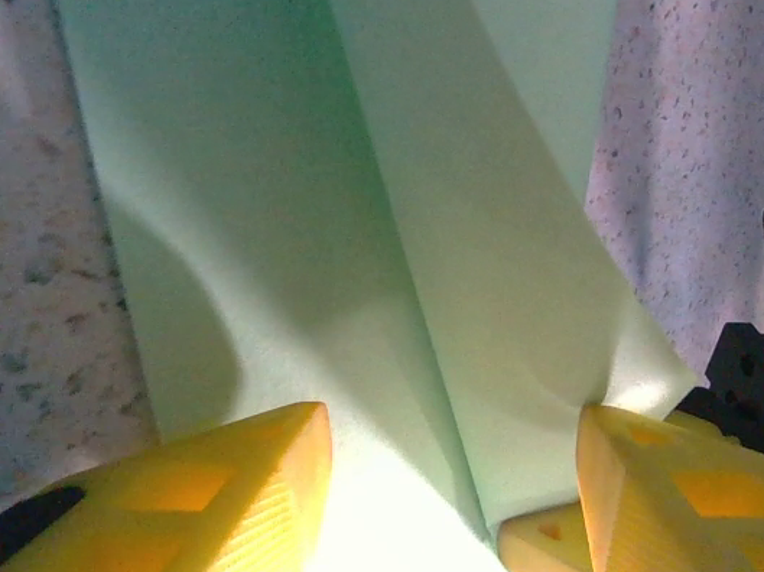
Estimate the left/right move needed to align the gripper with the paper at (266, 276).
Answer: The lateral offset of the paper at (266, 276) from the gripper fingertips is 2.9cm left.
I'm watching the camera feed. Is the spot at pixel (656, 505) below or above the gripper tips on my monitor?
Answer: The spot at pixel (656, 505) appears below the gripper tips in the photo.
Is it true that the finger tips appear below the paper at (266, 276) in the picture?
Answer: Yes.
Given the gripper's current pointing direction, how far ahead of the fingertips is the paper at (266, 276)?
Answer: The forward offset of the paper at (266, 276) from the gripper's fingertips along the tool axis is 0.6cm.
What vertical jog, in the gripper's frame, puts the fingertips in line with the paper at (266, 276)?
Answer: The up/down offset of the paper at (266, 276) from the tool axis, in the gripper's frame, is 2.7cm up.
